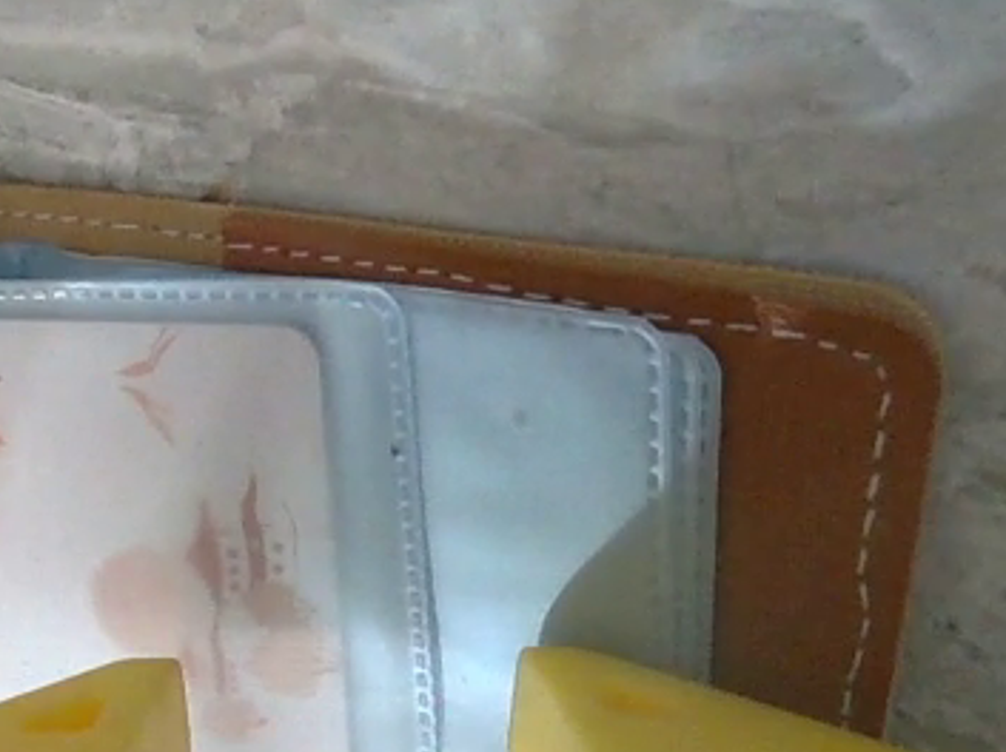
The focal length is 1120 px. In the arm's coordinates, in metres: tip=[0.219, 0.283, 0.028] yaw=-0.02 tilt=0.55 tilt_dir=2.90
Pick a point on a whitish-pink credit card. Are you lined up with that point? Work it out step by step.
Whitish-pink credit card: pixel (115, 508)
Going straight down, the gripper lands at: (395, 658)
Error right in the image ~ -0.026 m
Error up in the image ~ 0.011 m
Image right, in the arm's axes = (cos(yaw), sin(yaw)) = (cos(-0.02), sin(-0.02)) = (1.000, -0.020)
Image up, in the arm's axes = (-sin(yaw), cos(yaw)) = (0.020, 1.000)
Move = error right * image right + error up * image up = -0.026 * (1.000, -0.020) + 0.011 * (0.020, 1.000) = (-0.026, 0.012) m
Target = tip + move = (0.219, 0.283) + (-0.026, 0.012) = (0.193, 0.295) m
Distance to move = sqrt((-0.026)**2 + 0.012**2) = 0.029 m
Lined up (within 0.02 m)? 0.029 >= 0.02, so no
